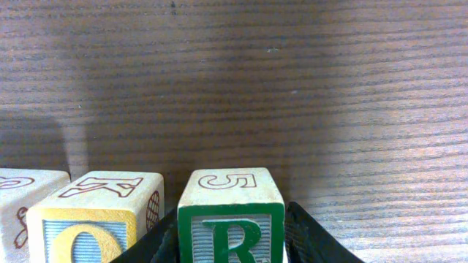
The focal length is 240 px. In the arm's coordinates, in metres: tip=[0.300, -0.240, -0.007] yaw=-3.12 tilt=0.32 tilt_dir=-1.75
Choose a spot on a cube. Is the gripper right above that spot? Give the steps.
Cube: at (231, 204)
Spot straight below the gripper: (233, 215)
Offset right in the image: about -0.002 m
Offset up in the image: about 0.017 m
Image right, in the arm's axes = (cos(yaw), sin(yaw)) = (cos(-3.12), sin(-3.12)) = (-1.000, -0.022)
Image up, in the arm's axes = (-sin(yaw), cos(yaw)) = (0.022, -1.000)
Move = offset right * image right + offset up * image up = -0.002 * (-1.000, -0.022) + 0.017 * (0.022, -1.000) = (0.002, -0.017) m
Target = tip + move = (0.300, -0.240) + (0.002, -0.017) = (0.302, -0.257) m
Length of the move = sqrt(0.002^2 + (-0.017)^2) = 0.017 m
Lined up (within 0.02 m)? 0.017 < 0.02, so yes
